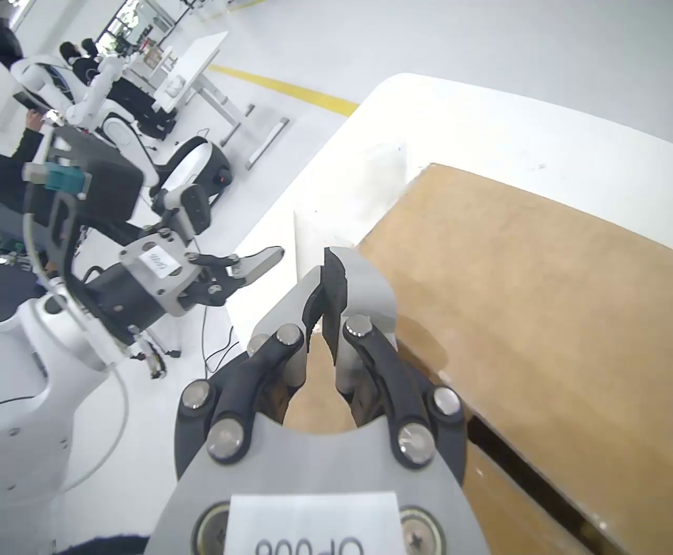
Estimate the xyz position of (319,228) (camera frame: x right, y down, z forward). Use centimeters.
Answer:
(-1.4, -7.1, 45.1)

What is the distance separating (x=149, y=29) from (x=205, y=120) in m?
4.684

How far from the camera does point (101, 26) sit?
4.356 metres

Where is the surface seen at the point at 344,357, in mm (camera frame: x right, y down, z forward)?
(6, 31, 88)

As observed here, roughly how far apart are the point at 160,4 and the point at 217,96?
6.399 metres

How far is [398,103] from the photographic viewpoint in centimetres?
44.8

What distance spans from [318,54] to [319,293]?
2.492 m

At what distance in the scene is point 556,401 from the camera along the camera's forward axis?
102 millimetres

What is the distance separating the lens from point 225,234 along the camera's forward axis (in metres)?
1.739

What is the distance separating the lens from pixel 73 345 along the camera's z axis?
0.160 metres

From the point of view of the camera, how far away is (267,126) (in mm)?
1951

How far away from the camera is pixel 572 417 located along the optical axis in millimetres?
96

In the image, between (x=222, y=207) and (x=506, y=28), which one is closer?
(x=506, y=28)

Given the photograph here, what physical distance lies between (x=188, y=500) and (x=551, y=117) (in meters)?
0.461

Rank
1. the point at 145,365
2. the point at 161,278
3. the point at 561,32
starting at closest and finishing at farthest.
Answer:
1. the point at 161,278
2. the point at 561,32
3. the point at 145,365

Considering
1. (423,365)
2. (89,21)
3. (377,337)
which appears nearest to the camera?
(377,337)

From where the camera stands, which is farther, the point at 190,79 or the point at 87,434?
the point at 87,434

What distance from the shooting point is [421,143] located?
389mm

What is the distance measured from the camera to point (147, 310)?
0.659ft

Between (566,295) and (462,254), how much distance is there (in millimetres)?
53

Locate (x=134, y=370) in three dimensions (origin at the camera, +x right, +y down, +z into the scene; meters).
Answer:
(-1.408, 0.753, 1.795)

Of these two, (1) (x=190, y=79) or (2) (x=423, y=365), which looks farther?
(1) (x=190, y=79)

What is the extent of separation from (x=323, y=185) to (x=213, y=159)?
5.499ft
